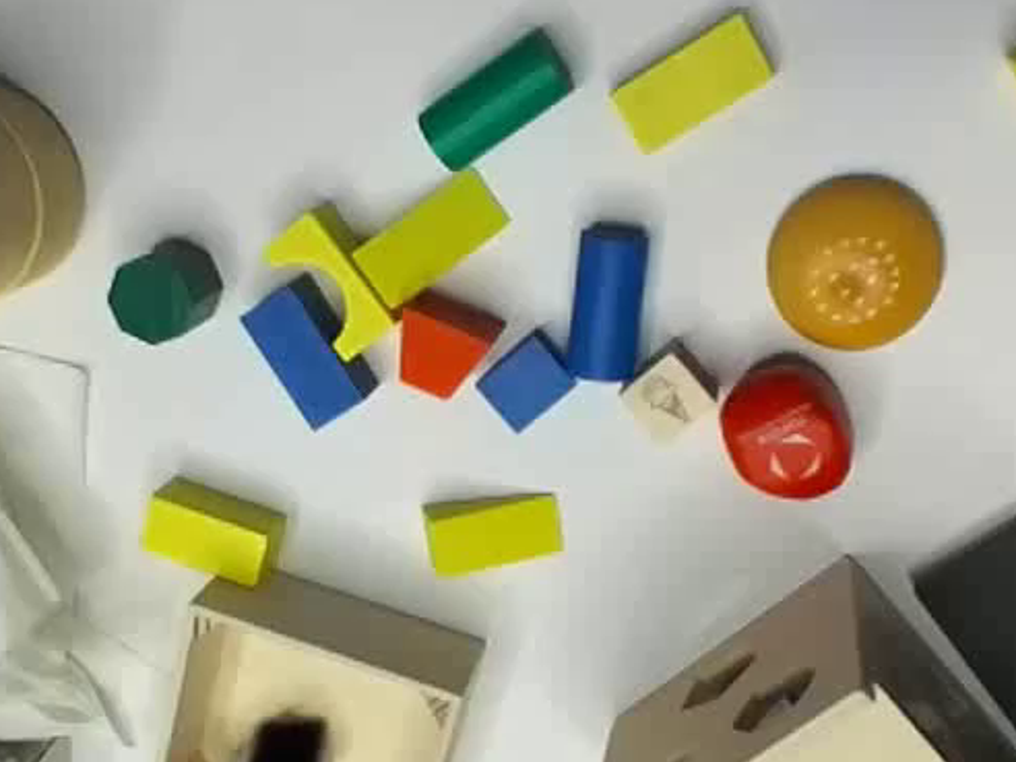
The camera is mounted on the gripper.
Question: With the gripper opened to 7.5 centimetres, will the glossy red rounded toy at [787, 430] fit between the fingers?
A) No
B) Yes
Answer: B)

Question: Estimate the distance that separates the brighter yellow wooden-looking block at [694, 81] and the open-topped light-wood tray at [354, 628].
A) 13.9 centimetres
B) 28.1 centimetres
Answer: B)

